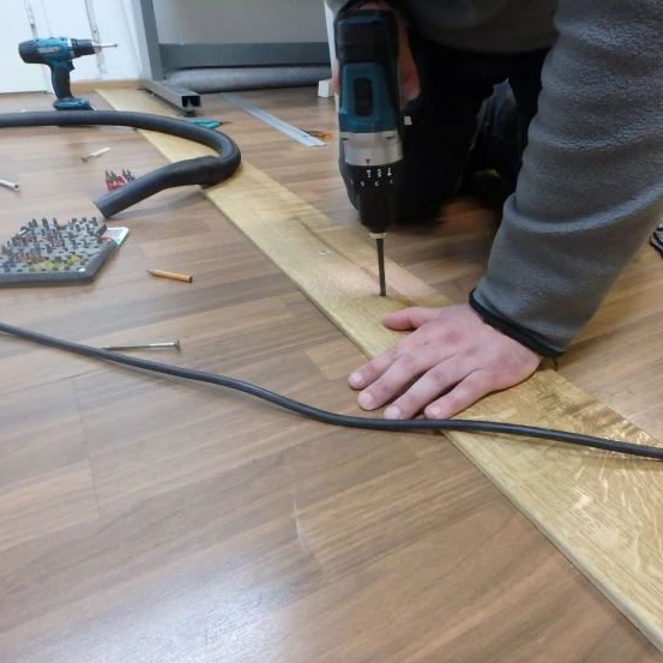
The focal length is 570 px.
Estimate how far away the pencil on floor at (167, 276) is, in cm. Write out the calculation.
Edges: (147, 272), (193, 280)
Real size ~ 7.0 cm
Size in the image = sqrt((193 - 147)**2 + (280 - 272)**2) = 47 px
Depth = focal length * real size / size in the image = 570 * 7.0 / 47 = 84.9 cm
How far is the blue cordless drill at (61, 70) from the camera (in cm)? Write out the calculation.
Edges: (17, 47), (116, 47)
Real size ~ 33.4 cm
Size in the image = 116 - 17 = 99 px
Depth = focal length * real size / size in the image = 570 * 33.4 / 99 = 192.3 cm
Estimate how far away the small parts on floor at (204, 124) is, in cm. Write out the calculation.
Edges: (186, 120), (221, 125)
Real size ~ 11.3 cm
Size in the image = sqrt((221 - 186)**2 + (125 - 120)**2) = 35 px
Depth = focal length * real size / size in the image = 570 * 11.3 / 35 = 184.0 cm
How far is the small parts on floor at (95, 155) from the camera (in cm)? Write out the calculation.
Edges: (81, 160), (110, 148)
Real size ~ 8.1 cm
Size in the image = sqrt((110 - 81)**2 + (160 - 148)**2) = 31 px
Depth = focal length * real size / size in the image = 570 * 8.1 / 31 = 148.9 cm
